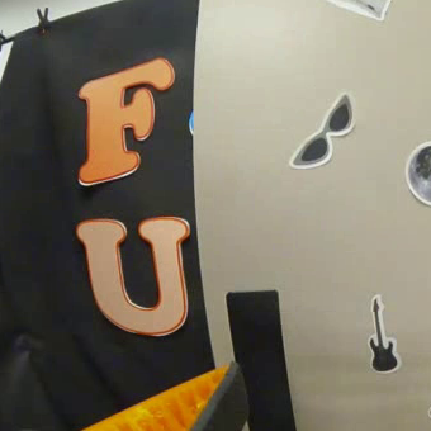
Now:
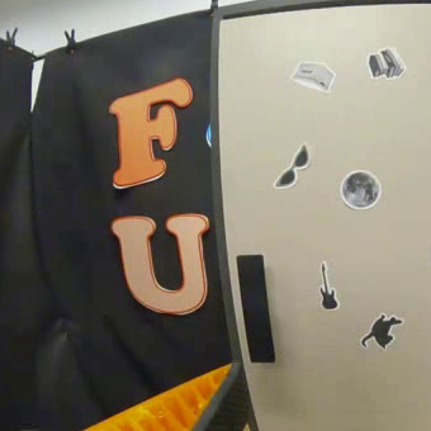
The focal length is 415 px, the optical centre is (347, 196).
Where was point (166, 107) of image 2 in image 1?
[143, 90]
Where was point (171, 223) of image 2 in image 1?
[145, 228]
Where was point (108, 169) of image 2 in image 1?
[74, 163]
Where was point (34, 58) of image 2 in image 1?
[2, 40]
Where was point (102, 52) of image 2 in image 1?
[76, 31]
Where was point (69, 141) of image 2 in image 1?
[33, 131]
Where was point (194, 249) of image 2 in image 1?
[172, 259]
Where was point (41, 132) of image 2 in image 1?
[3, 120]
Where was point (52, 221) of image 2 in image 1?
[18, 217]
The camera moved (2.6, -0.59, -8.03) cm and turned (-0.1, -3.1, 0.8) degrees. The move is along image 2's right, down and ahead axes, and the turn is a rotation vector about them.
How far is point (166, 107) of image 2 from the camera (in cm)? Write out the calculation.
In image 1: (143, 90)
Lens distortion: too large to triangulate
Depth by eye: about 90.4 cm
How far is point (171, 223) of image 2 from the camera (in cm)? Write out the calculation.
In image 1: (145, 228)
Lens distortion: too large to triangulate
Depth by eye: about 87.7 cm
